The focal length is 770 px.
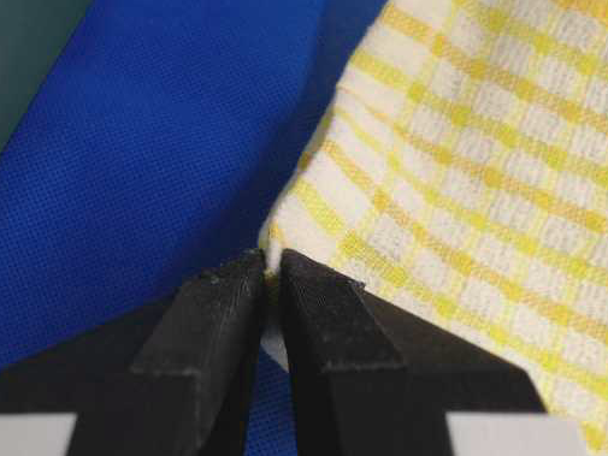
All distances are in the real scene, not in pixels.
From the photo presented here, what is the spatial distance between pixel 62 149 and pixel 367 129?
82 millimetres

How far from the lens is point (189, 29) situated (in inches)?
8.48

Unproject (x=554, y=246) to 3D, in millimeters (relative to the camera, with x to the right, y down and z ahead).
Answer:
(62, 5, 193)

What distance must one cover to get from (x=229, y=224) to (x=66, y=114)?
5.6 cm

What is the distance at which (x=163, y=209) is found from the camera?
19.7 centimetres

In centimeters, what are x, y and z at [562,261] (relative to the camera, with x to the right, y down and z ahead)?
(6.4, 0.8, 19.2)

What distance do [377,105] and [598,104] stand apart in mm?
56

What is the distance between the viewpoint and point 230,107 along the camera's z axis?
0.207m

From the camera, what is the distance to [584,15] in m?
0.203

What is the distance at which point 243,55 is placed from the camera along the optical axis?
212 mm

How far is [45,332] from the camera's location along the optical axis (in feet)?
0.605

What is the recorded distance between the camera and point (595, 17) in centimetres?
20.2

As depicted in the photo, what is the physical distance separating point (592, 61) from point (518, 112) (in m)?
0.023

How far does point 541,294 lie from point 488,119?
47 millimetres

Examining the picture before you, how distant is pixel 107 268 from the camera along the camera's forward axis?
0.190 m

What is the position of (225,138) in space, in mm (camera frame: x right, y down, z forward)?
(-21, -24, 204)

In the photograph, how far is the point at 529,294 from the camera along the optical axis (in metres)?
0.190

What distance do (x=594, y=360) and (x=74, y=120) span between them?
5.79 inches
